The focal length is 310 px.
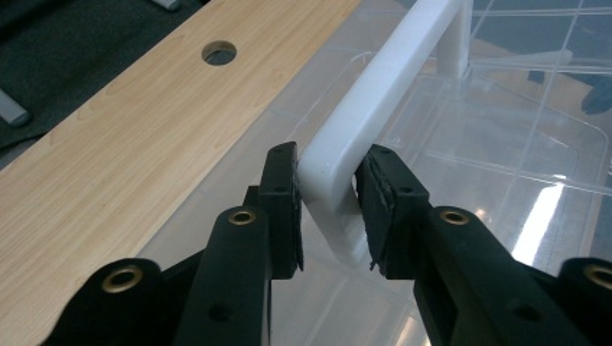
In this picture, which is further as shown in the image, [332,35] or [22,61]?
[22,61]

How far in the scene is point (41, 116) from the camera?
1157mm

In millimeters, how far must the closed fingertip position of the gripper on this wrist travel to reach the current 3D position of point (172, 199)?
286

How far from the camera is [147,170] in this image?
361 mm

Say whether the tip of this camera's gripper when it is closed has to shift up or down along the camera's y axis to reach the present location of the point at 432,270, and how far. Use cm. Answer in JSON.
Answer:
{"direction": "down", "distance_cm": 2.8}

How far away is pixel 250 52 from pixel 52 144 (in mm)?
274

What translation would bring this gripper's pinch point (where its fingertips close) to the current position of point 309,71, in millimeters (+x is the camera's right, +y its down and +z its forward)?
(0, -137, 328)

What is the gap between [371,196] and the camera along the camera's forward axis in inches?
3.75

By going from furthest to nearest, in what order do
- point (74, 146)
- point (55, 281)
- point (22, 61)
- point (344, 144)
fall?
point (22, 61) > point (74, 146) > point (55, 281) > point (344, 144)

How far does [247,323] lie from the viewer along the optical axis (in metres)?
0.049

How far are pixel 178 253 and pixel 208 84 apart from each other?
22.4 centimetres

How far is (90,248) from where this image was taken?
32.1cm

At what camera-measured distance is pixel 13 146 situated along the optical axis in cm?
109.7

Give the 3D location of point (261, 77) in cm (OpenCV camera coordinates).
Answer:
(-6.0, -13.2, 42.8)

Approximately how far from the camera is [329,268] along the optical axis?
0.315 metres

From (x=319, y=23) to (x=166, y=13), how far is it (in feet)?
4.122

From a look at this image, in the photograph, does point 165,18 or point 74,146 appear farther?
point 165,18

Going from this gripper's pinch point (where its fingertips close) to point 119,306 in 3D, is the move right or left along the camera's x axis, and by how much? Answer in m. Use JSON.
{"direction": "left", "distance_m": 0.037}

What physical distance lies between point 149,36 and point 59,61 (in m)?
0.364

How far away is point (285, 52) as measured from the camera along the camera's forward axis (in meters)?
0.451

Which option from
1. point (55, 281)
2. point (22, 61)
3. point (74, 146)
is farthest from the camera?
point (22, 61)

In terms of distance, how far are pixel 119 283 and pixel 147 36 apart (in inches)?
62.16

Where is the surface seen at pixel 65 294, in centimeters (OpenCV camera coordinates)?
(-23.4, 11.8, 30.2)

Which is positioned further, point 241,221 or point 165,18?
point 165,18

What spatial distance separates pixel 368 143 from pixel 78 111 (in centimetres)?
42.5

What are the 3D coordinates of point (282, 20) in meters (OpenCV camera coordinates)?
(-0.037, -0.234, 0.480)

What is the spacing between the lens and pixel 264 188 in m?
0.085
